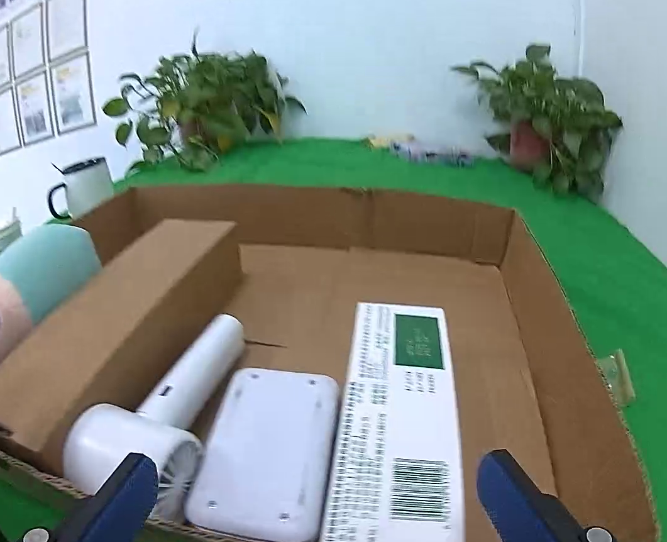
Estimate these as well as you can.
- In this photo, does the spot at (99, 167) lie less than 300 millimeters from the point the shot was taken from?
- no
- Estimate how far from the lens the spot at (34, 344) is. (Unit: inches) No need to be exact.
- 7 inches
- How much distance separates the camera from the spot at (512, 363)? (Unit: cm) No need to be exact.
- 28 centimeters
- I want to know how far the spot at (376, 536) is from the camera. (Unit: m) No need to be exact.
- 0.13 meters
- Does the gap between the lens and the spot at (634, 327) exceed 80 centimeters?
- no
